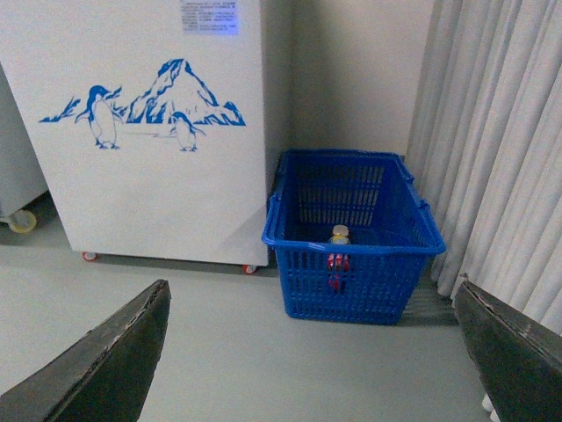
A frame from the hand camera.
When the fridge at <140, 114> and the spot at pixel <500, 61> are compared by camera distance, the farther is the fridge at <140, 114>.
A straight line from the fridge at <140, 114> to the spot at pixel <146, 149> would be 7.5 centimeters long.
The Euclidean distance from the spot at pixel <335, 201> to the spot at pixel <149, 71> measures 62.6 centimeters.
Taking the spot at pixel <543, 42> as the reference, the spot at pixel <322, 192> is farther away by 56.8 centimeters.
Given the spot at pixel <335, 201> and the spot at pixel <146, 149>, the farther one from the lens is the spot at pixel <335, 201>.
